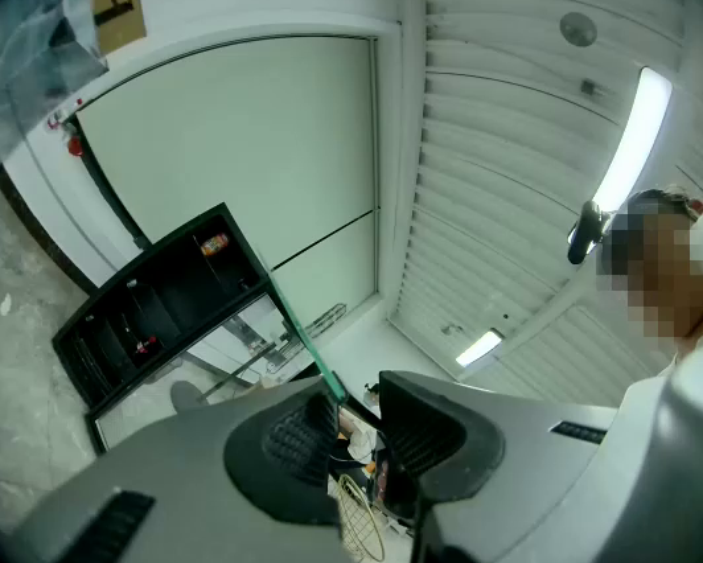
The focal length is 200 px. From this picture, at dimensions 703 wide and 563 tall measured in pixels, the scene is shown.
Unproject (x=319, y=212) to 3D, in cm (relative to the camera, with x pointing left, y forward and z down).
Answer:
(30.3, 177.8, -64.5)

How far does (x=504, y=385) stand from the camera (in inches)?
100.23

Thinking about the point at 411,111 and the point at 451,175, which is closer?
the point at 411,111

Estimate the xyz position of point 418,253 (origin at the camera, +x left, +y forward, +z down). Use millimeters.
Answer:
(-934, 2685, -398)

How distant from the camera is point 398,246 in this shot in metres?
2.697

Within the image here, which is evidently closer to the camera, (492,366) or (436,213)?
(436,213)

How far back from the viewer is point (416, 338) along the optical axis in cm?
394.5

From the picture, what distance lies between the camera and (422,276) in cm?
292.6

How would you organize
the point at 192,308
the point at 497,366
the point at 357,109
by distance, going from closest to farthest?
the point at 192,308, the point at 357,109, the point at 497,366

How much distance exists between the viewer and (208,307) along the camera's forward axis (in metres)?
0.739

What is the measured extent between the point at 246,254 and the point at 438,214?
2.029 meters

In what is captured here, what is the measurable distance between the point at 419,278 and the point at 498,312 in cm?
124.2

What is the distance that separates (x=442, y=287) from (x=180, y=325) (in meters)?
2.859

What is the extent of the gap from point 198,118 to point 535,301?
3.097 meters

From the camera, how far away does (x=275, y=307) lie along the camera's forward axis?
664 mm

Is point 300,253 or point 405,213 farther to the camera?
point 405,213

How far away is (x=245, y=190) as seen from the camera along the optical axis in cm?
121.8

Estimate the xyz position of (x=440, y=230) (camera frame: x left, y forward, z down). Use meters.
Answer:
(-1.040, 2.160, -0.593)

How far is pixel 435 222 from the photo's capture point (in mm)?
2155

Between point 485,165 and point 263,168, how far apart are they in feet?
5.757

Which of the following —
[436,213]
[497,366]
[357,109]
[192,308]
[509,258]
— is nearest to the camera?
[192,308]

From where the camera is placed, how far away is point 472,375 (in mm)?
3107

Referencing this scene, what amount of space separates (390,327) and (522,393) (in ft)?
9.066
